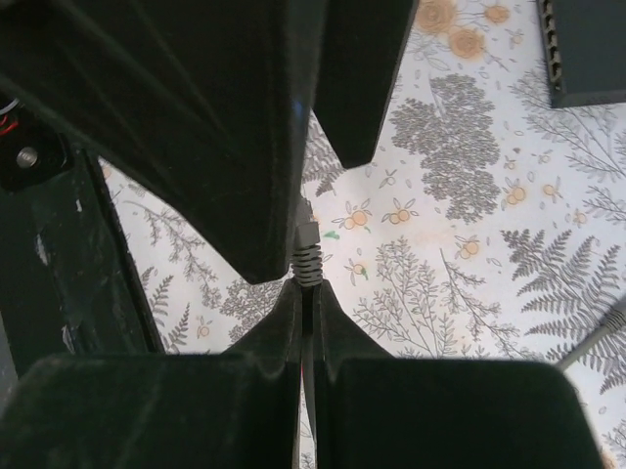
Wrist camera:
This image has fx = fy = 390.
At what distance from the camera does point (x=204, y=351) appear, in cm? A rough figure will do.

~32 cm

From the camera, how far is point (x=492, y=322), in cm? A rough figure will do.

~30 cm

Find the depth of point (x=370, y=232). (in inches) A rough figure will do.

~13 in

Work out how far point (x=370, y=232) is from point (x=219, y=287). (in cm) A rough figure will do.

~14 cm

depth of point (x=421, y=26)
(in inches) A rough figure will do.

~14 in

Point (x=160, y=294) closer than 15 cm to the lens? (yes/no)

no

